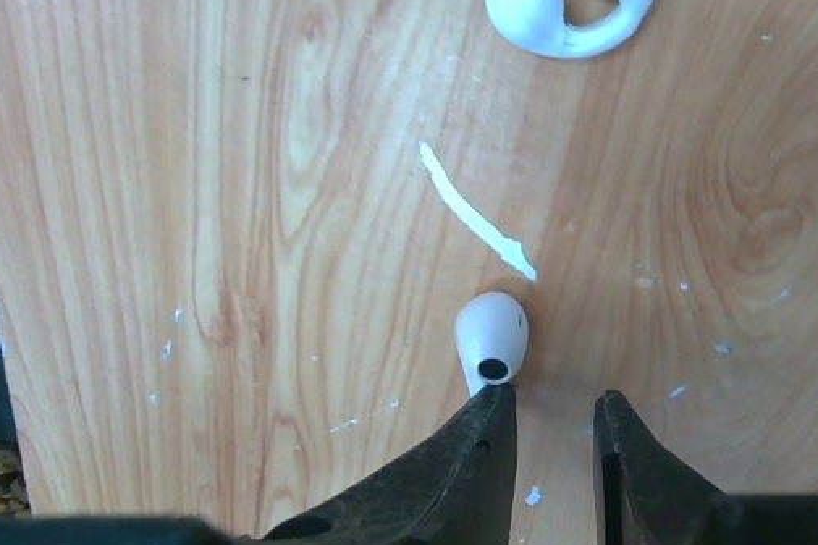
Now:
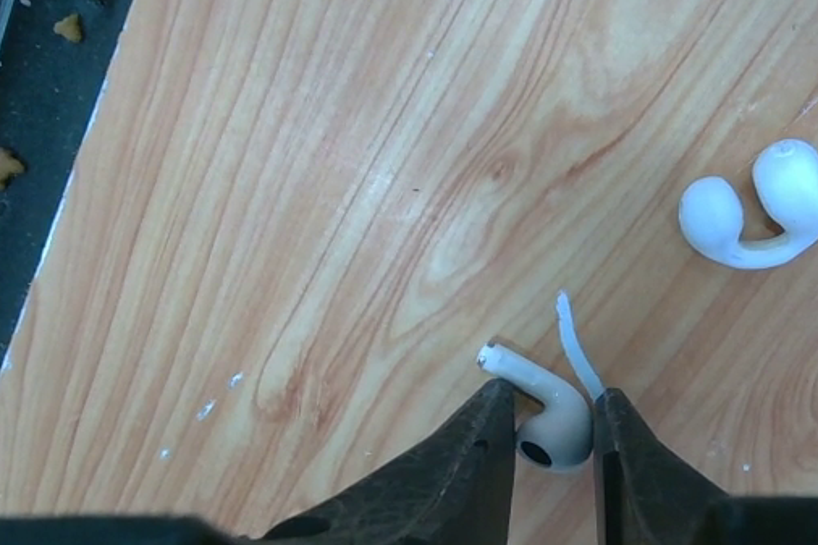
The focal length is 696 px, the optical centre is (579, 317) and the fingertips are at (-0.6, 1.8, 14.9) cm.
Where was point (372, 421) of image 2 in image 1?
[305, 325]
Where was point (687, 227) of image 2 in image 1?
[500, 27]
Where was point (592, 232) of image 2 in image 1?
[426, 66]
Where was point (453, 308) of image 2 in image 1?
[328, 191]
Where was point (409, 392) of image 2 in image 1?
[325, 289]
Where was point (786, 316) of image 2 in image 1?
[666, 99]
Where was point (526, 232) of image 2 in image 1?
[362, 88]
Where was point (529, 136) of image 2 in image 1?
out of view
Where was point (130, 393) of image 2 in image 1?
[103, 348]
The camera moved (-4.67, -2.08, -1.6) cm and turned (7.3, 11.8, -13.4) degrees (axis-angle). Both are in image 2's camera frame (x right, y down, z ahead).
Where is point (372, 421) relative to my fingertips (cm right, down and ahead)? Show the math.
Same point in image 1: (305, 325)
Lens distortion: small
Corrected for the turn = (305, 325) rotated by (-7.3, -11.8, 13.4) degrees = (117, 330)
Shift in x = 117 - 372 = -255 px
Pixels from centre = 117 - 579 = -462 px
Depth = (focal length × move right - pixels from centre × move ahead) / shift = (696 × (-4.67) - (-462) × (-1.6)) / (-255) = (-3250.32 - 739.2) / (-255) = -3989.52 / (-255) = 15.6 cm
Right of the camera = (x - centre x) × depth / focal length = (372 - 579) × 15.6 / 696 = -4.6 cm
Down from the camera = (y - centre y) × depth / focal length = (421 - 317) × 15.6 / 696 = 2.3 cm
Offset = (right, down, depth) - fingertips = (-4.6, 2.3, 15.6) - (-0.6, 1.8, 14.9) = (-4.0, 0.5, 0.7) cm
Would closing now pinch that exact spot? maybe
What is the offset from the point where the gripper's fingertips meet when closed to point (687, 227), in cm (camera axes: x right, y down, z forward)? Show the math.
Same point in image 1: (500, 27)
Lens distortion: small
Corrected for the turn = (500, 27) rotated by (-7.3, -11.8, 13.4) degrees = (418, 91)
Shift in x = 418 - 687 = -269 px
Pixels from centre = 418 - 579 = -161 px
Depth = (focal length × move right - pixels from centre × move ahead) / shift = (696 × (-4.67) - (-161) × (-1.6)) / (-269) = (-3250.32 - 257.6) / (-269) = -3507.92 / (-269) = 13.0 cm
Right of the camera = (x - centre x) × depth / focal length = (687 - 579) × 13.0 / 696 = 2.0 cm
Down from the camera = (y - centre y) × depth / focal length = (227 - 317) × 13.0 / 696 = -1.7 cm
Offset = (right, down, depth) - fingertips = (2.0, -1.7, 13.0) - (-0.6, 1.8, 14.9) = (2.6, -3.5, -1.9) cm
Would closing now pinch that exact spot? no
